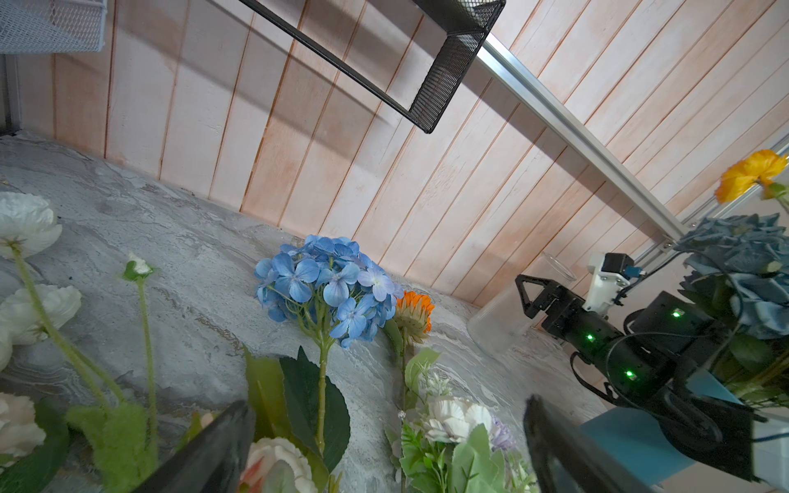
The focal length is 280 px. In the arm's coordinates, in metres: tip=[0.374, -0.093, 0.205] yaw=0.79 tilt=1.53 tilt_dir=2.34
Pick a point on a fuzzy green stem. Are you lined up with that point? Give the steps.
Fuzzy green stem: pixel (141, 281)
Spot straight below the gripper: below the image
Gap right in the image ≈ -0.164 m
Gap up in the image ≈ 0.151 m
Image right, in the arm's axes = (cos(yaw), sin(yaw)) = (cos(0.79), sin(0.79)) = (0.704, 0.710)
Image up, in the arm's axes = (-sin(yaw), cos(yaw)) = (-0.710, 0.704)
Move = gap right × image right + gap up × image up = -0.164 × (0.704, 0.710) + 0.151 × (-0.710, 0.704) = (-0.223, -0.010) m
New position = tip + move = (0.374, -0.093) + (-0.223, -0.010) = (0.151, -0.103) m
Distance to move = √((-0.223)² + (-0.010)²) = 0.223 m
Lined up (within 0.02 m)? 0.223 ≥ 0.02, so no
